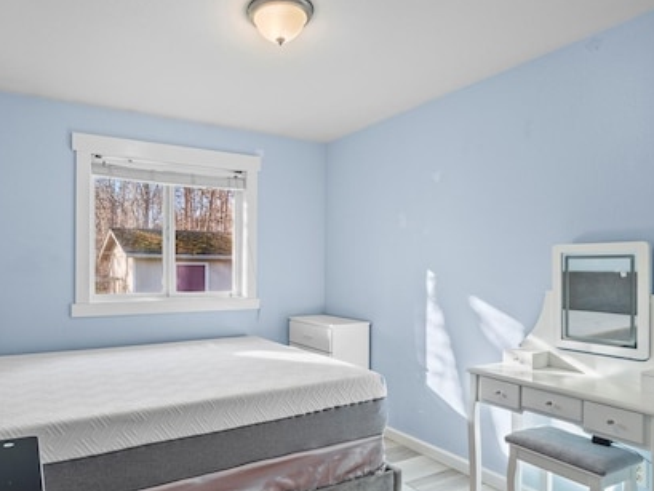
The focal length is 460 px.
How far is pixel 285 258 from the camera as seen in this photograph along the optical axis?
415cm

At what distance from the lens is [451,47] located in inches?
105

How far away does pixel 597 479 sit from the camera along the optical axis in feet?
6.53

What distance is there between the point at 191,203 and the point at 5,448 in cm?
289

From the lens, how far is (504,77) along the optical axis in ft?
9.82

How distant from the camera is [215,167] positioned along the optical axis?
12.4 feet

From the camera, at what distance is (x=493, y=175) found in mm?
3019

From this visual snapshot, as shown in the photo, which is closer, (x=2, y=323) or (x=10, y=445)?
(x=10, y=445)

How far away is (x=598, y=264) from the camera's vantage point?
2.47 metres

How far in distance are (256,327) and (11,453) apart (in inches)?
116

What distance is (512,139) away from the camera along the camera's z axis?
293 centimetres

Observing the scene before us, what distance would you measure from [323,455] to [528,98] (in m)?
2.27

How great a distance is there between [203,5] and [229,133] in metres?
1.78

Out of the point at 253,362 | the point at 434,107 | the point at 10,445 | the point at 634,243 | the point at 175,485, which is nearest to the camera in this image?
the point at 10,445

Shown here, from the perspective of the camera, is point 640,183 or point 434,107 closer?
point 640,183

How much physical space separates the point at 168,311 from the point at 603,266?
2797 millimetres

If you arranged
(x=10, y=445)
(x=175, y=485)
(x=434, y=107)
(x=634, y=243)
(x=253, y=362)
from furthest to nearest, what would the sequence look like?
(x=434, y=107) > (x=253, y=362) > (x=634, y=243) > (x=175, y=485) > (x=10, y=445)

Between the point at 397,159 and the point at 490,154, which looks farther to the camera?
the point at 397,159

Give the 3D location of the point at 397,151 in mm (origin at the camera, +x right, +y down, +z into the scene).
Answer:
(504, -704, 3684)

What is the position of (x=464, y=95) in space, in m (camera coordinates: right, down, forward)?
(0.85, -0.95, 3.21)

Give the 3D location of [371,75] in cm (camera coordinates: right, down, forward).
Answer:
(25, -102, 297)

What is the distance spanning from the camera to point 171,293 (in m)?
3.60

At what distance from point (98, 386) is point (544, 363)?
2309 millimetres
